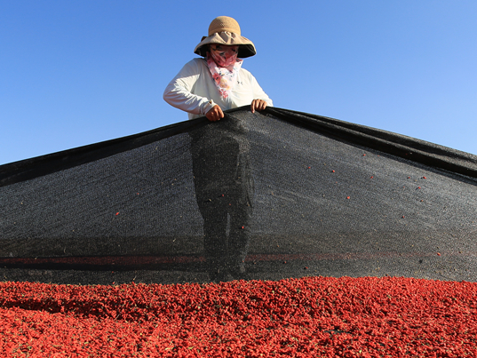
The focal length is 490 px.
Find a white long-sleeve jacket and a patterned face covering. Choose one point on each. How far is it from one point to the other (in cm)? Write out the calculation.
White long-sleeve jacket: pixel (206, 91), depth ≈ 329.2 cm
Patterned face covering: pixel (223, 67), depth ≈ 333.3 cm
Difference across the image ≈ 20.6 cm
Depth difference = 333.3 - 329.2 = 4.1 cm
Straight-line distance = √(difference across the image² + depth difference²) = √(20.6² + 4.1²) = 21.0 cm
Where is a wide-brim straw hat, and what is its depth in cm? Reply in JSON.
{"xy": [226, 37], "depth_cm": 319.2}
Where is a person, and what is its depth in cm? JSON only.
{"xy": [220, 141], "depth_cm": 293.5}
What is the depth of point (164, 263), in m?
2.747
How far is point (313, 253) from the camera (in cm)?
275.3
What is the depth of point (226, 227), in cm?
276.8
